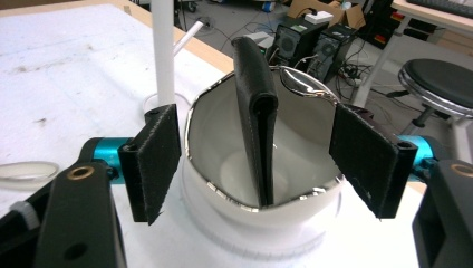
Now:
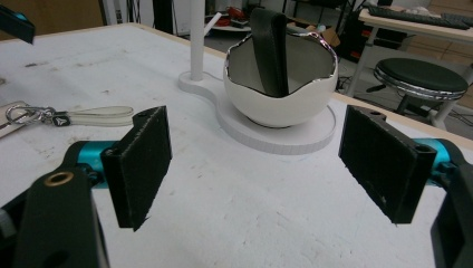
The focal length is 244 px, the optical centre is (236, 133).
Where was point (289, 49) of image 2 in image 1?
[285, 102]
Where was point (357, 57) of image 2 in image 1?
[382, 43]
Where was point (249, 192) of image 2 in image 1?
out of view
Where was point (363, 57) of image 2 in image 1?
[389, 46]
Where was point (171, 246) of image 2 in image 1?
out of view
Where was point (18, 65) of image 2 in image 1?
out of view
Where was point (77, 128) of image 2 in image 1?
out of view
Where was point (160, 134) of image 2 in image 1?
on the gripper
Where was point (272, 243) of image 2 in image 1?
out of view
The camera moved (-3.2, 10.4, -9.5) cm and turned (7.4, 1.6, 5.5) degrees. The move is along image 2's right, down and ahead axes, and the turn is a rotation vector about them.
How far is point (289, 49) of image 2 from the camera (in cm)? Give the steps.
In image 1: (285, 102)
Lens distortion: small
With the camera's turn undone = (285, 102) rotated by (-7.4, -1.6, -5.5) degrees = (276, 130)
Shift in y = 130 − 49 = 81 px
Pixels from centre = 130 − 133 = -3 px
Depth = (focal length × move down − pixels from centre × move ahead) / shift = (244 × 10.4 − (-3) × (-9.5)) / 81 = (2537.6 − 28.5) / 81 = 2509.1 / 81 = 31.0 cm
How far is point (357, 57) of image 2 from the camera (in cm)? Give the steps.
In image 1: (382, 43)
Lens distortion: small
With the camera's turn undone = (382, 43) rotated by (-7.4, -1.6, -5.5) degrees = (360, 66)
Shift in y = 66 − 57 = 9 px, too small to triangulate
Depth ≈ 252.8 cm
